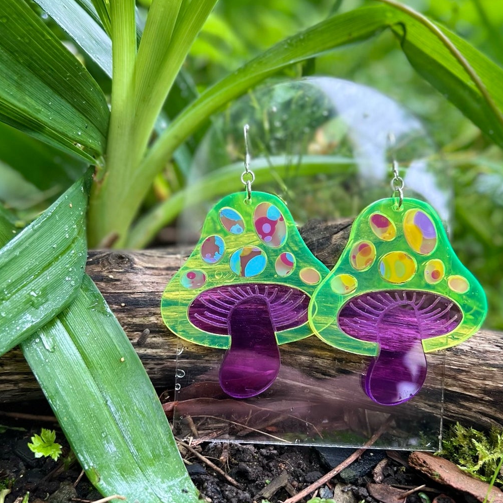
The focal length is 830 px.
What distance is the acrylic earring seen at 244,286 from the camera at, in metres? Use a full sentence.
Answer: Measured from the camera, the acrylic earring seen at 244,286 is 0.206 meters away.
Please give distance of the pair of mushroom earrings seen at 307,297 from the long grass blade seen at 146,442. Give it in metres. Use a full sentence.
Answer: The distance separating the pair of mushroom earrings seen at 307,297 and the long grass blade seen at 146,442 is roughly 0.052 meters.
How far off is the long grass blade seen at 146,442 from whoever took this picture, in metres? Use a full sentence.
Answer: The long grass blade seen at 146,442 lies at roughly 0.192 meters from the camera.
Work out how far the pair of mushroom earrings is from the camera's viewpoint. Give it in metres. Use a full sentence.
Answer: The pair of mushroom earrings lies at roughly 0.206 meters from the camera.
Find the depth of point 289,449. Give it in metres. Tell me briefly.
Answer: The range from the camera to point 289,449 is 0.213 meters.
Does the gap between the lens and point 469,393 exceed 0.15 meters?
Answer: Yes
Give the depth of point 262,303 relative to the camera. Give it in metres. Use a full sentence.
Answer: In this image, the depth of point 262,303 is roughly 0.208 meters.
